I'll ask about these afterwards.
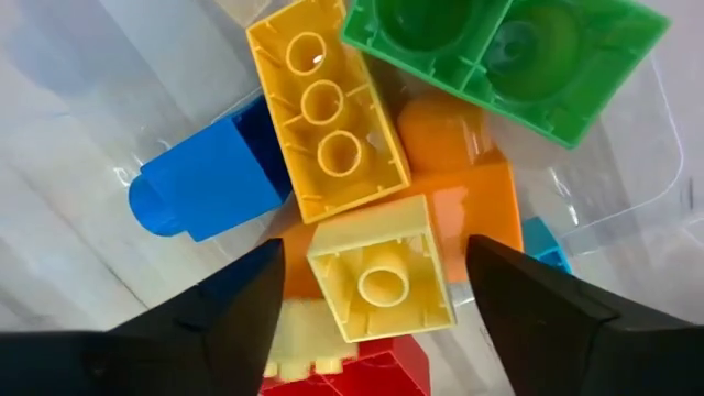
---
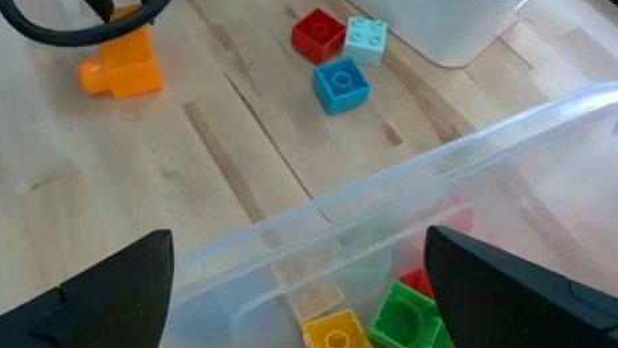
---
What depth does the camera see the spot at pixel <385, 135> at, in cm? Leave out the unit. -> 34.0
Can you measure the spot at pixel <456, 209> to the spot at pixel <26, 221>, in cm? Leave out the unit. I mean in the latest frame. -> 29.5
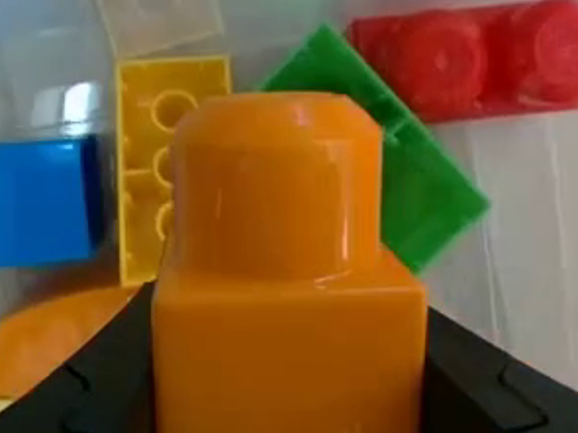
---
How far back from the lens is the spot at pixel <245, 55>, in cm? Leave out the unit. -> 19.3
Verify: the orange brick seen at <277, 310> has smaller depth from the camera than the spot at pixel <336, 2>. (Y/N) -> Y.
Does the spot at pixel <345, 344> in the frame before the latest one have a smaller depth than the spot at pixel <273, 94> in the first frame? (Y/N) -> N.
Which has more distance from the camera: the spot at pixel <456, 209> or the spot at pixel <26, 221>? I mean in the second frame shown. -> spot at pixel <456, 209>
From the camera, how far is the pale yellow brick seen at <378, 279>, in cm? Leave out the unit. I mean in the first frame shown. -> 9.9
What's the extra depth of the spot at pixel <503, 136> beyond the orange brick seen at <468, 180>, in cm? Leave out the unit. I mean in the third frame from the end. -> 2.3
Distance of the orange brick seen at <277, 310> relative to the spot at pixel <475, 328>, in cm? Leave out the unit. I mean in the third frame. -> 15.9
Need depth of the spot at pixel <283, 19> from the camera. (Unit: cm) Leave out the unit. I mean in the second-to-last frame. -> 38.3
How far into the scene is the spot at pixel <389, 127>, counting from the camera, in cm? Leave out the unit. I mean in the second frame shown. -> 34.4
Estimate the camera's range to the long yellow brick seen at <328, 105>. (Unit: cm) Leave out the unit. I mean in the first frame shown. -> 10.4
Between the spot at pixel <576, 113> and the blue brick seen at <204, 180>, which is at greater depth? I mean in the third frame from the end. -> blue brick seen at <204, 180>
